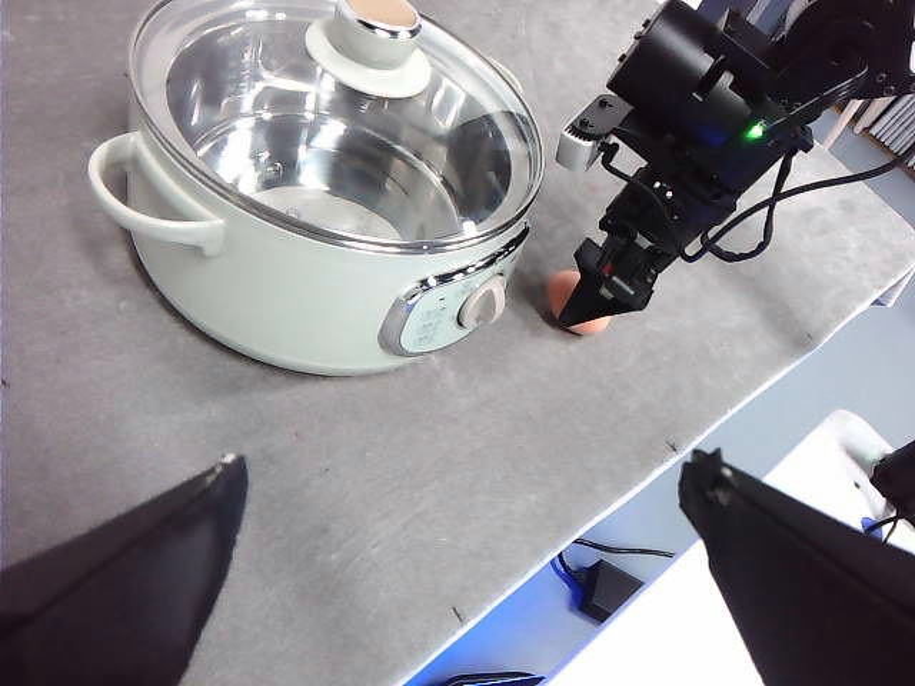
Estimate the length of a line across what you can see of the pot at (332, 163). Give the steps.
Real span ≈ 21.8 cm
Edges: (132, 115), (522, 243)
Apparent span = √((522 − 132)² + (243 − 115)²) = 410 px
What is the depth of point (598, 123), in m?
0.386
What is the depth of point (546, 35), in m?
0.842
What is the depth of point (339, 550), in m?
0.364
